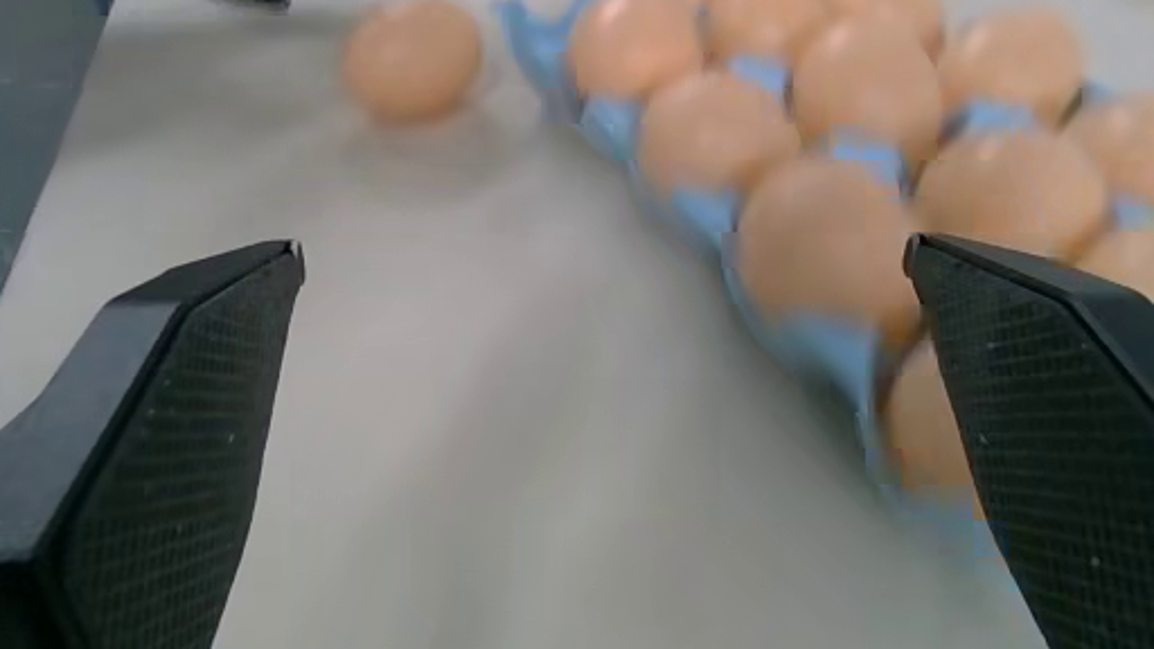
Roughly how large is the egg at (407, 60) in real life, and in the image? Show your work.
Physical size ≈ 4.5 cm
Endpoints: (341, 60), (481, 60)
Size in the image = 481 - 341 = 140 px
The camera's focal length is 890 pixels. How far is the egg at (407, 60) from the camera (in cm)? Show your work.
Depth = focal length * physical size / size in the image = 890 * 4.5 / 140 = 28.6 cm
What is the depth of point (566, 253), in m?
0.253
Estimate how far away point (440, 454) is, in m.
0.192
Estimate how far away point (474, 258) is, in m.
0.250
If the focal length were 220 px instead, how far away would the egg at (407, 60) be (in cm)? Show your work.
Depth = focal length * physical size / size in the image = 220 * 4.5 / 140 = 7.1 cm
